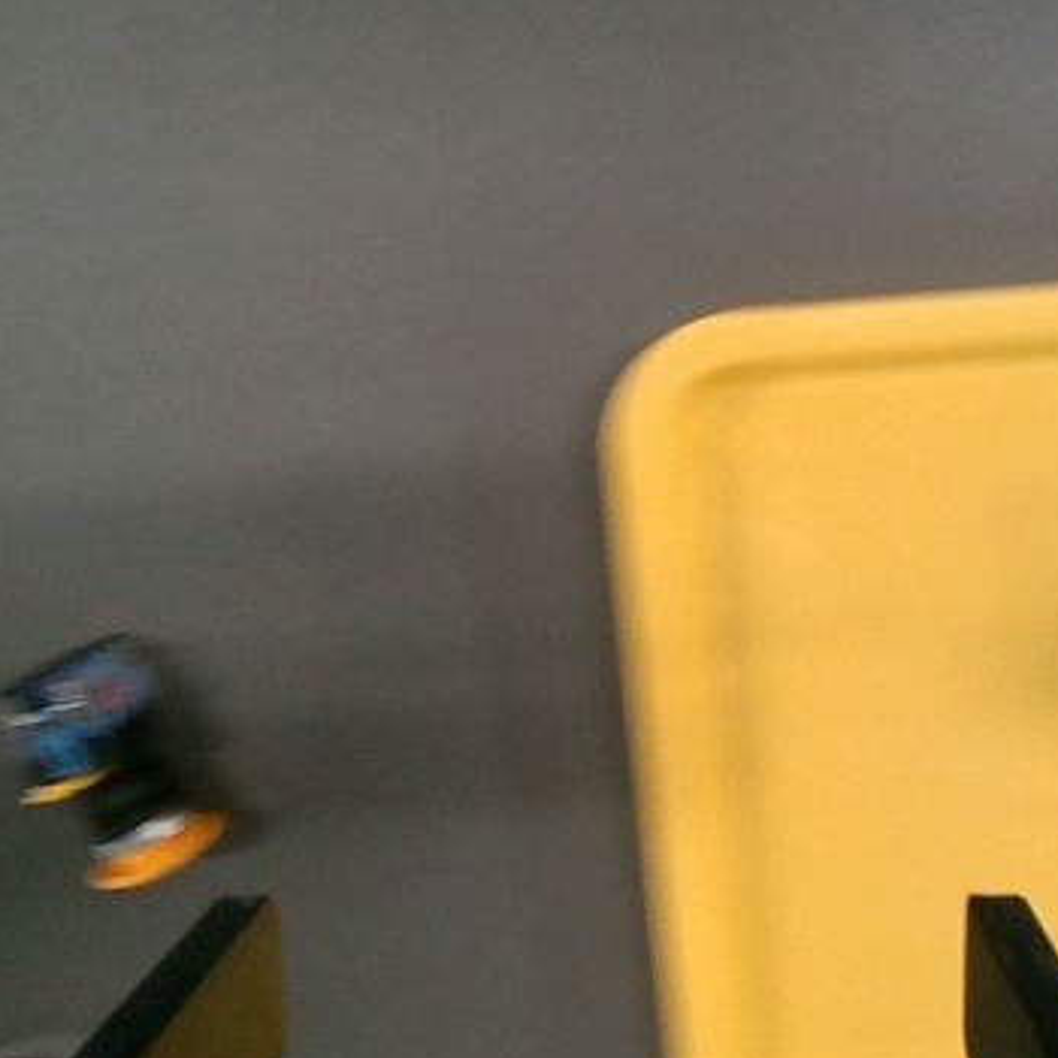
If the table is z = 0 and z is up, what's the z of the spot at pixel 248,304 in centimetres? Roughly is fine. approximately 0 centimeters
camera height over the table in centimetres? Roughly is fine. approximately 36 centimeters
